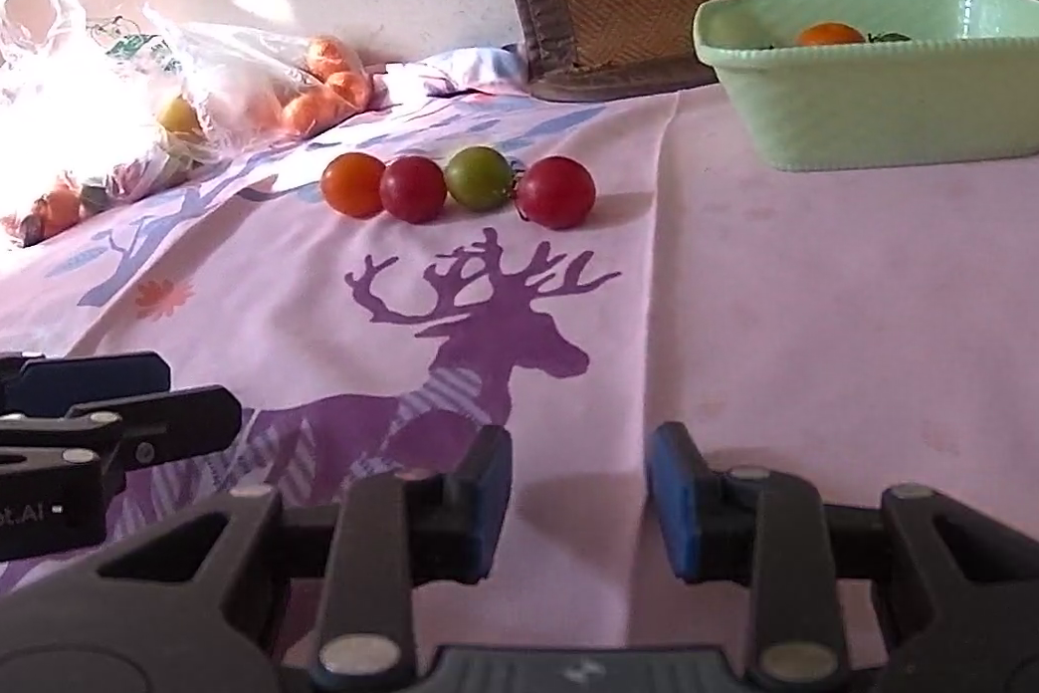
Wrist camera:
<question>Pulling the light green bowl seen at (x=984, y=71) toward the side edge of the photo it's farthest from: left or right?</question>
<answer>Left.</answer>
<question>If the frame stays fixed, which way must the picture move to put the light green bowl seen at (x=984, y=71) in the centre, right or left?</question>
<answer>Left.</answer>
